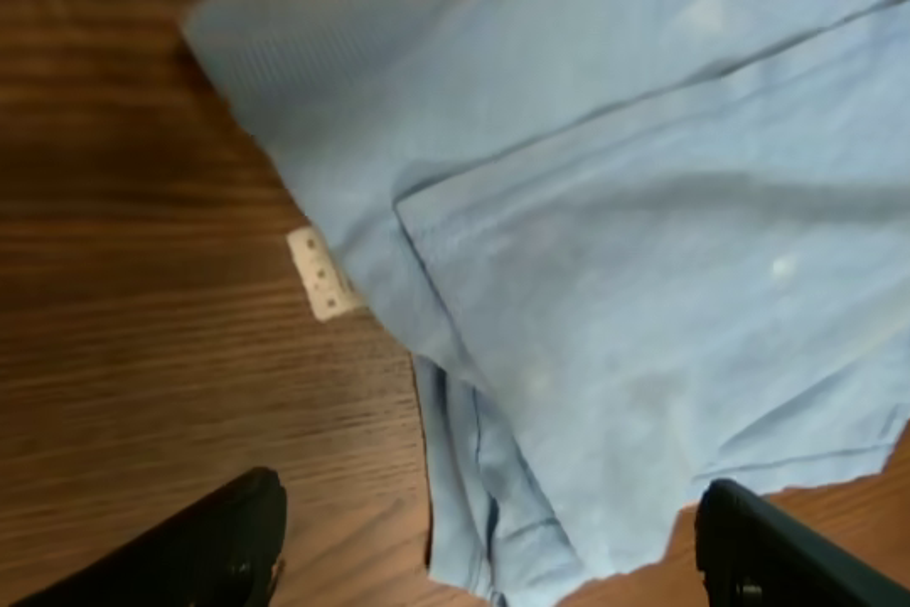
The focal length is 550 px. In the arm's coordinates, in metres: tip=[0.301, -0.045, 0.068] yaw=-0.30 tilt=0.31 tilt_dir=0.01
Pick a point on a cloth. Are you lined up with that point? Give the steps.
Cloth: pixel (668, 204)
Going straight down, the gripper lands at: (430, 357)
Error right in the image ≈ 0.070 m
Error up in the image ≈ 0.036 m
Image right, in the arm's axes = (cos(yaw), sin(yaw)) = (cos(-0.30), sin(-0.30)) = (0.955, -0.296)
Image up, in the arm's axes = (-sin(yaw), cos(yaw)) = (0.296, 0.955)
Move = error right × image right + error up × image up = 0.070 × (0.955, -0.296) + 0.036 × (0.296, 0.955) = (0.078, 0.014) m
Target = tip + move = (0.301, -0.045) + (0.078, 0.014) = (0.379, -0.031) m
Length of the move = √(0.078² + 0.014²) = 0.079 m
Lined up (within 0.02 m)? 0.079 ≥ 0.02, so no
